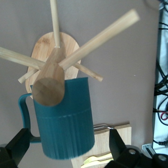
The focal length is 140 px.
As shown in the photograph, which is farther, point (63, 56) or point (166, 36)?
point (166, 36)

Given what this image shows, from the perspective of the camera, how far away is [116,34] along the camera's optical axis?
0.111 meters

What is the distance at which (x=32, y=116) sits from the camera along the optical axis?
0.437m

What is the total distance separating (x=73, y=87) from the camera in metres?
0.119

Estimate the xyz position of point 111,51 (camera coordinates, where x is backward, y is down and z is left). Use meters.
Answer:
(-0.391, -0.091, -0.077)

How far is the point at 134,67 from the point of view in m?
0.421

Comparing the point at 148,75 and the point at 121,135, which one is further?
the point at 121,135

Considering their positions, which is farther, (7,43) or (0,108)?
(0,108)

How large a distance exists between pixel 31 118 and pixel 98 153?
0.288m

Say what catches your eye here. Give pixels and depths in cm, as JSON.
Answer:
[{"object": "cup", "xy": [64, 119], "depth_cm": 11.9}]

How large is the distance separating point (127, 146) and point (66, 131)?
2.24 inches

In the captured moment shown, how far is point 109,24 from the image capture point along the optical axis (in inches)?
14.25

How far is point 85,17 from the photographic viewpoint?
34.8 cm

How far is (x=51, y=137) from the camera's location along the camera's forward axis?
126mm

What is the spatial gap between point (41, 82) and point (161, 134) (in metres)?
0.607

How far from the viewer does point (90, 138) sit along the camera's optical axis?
0.136 meters

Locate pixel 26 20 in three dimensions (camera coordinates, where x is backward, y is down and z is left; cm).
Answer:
(-33.1, -15.9, 14.2)

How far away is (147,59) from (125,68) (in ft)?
0.227
